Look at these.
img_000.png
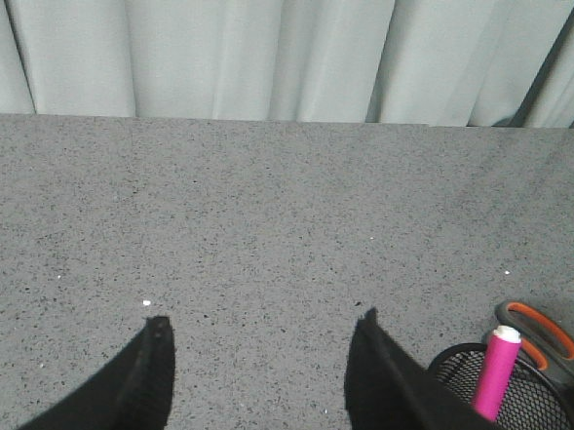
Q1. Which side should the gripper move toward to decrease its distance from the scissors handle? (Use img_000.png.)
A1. right

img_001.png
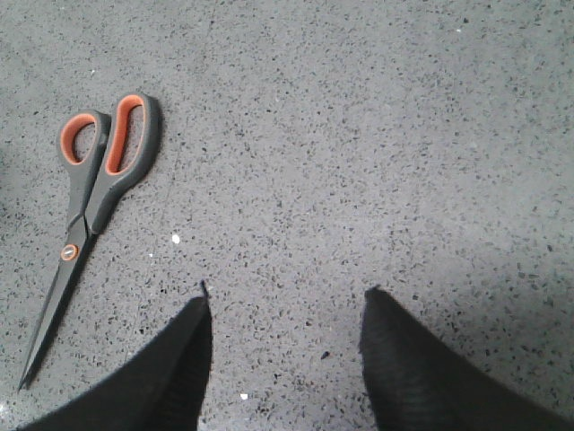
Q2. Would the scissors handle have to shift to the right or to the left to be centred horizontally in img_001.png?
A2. right

